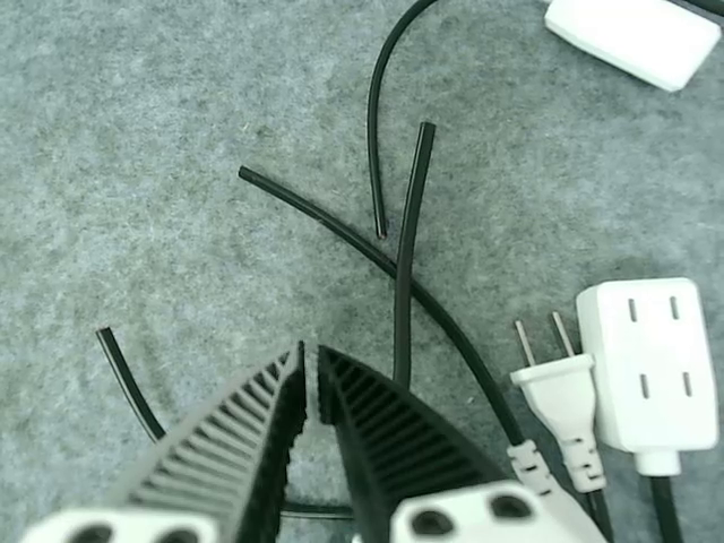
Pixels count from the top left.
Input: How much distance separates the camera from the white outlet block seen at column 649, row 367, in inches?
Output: Approx. 5.4in
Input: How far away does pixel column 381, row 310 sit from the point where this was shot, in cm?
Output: Approx. 15.9cm
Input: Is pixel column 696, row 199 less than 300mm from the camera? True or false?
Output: True
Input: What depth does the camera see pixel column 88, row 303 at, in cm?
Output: Approx. 16.3cm
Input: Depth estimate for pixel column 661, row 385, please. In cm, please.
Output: Approx. 13.7cm
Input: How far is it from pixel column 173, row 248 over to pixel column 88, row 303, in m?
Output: Approx. 0.031m
